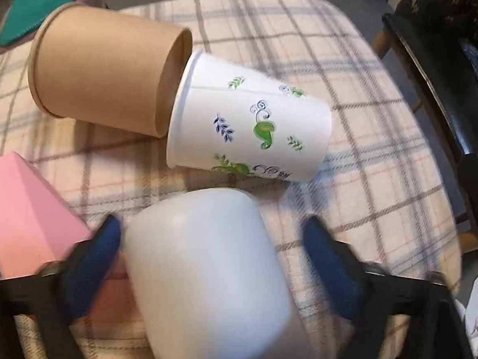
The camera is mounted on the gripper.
Quick check: the leaf-print paper cup at 250,127 wider than 10 cm? Reply YES or NO. Answer: NO
Which one is more distant from the lens: the white plastic cup at 216,282 or the leaf-print paper cup at 250,127? Answer: The leaf-print paper cup
